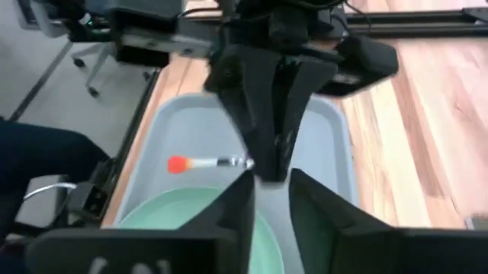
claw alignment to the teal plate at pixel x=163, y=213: 0.14 m left; 0.18 m down
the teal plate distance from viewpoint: 0.37 m
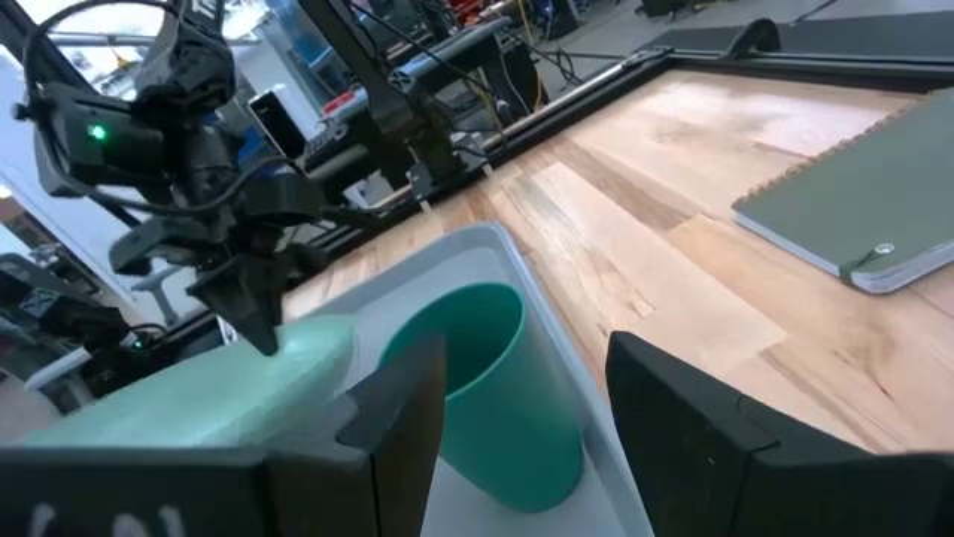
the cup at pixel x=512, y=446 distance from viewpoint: 0.22 m
